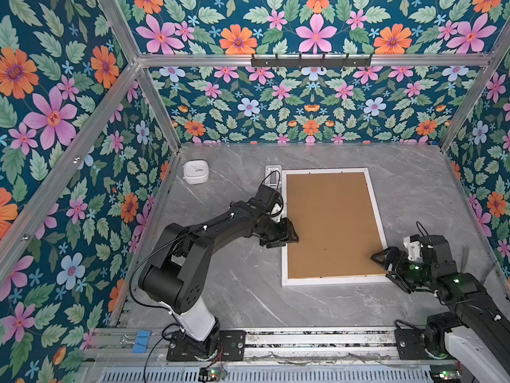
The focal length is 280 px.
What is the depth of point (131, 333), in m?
0.781
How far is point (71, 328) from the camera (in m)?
0.708
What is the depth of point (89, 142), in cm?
71.7
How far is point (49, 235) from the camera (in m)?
0.643
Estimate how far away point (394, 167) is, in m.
1.143
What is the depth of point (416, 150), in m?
1.214
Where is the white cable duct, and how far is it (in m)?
(274, 377), 0.710 m
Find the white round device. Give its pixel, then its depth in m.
(194, 171), 1.089 m
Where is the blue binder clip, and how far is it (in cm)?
(139, 345), 75.6 cm
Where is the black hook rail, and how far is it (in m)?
(347, 63), 0.935 m
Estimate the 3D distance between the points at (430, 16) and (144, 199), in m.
1.137
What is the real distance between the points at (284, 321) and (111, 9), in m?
1.021
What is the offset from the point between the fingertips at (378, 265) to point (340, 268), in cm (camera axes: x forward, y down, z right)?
2.2, 1.6, -10.8
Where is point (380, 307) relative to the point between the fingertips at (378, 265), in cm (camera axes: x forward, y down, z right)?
-1.8, 11.5, 0.2
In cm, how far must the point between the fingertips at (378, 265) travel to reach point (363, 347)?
21.9
